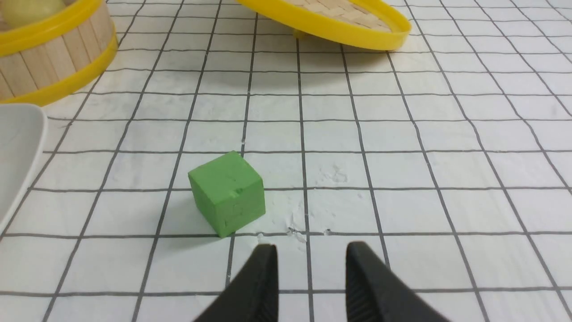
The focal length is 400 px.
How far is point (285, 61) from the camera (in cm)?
43.1
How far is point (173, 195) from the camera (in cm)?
29.0
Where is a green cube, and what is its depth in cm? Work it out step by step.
Pixel: (228, 192)
Edges: (210, 161), (247, 223)
Span in the image = √((247 − 210)² + (223 − 161)²) = 72 px
Actual span ≈ 4.8 cm
Depth = focal length × actual span ÷ span in the image = 400 × 4.8 ÷ 72 = 26.7 cm
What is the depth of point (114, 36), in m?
0.432
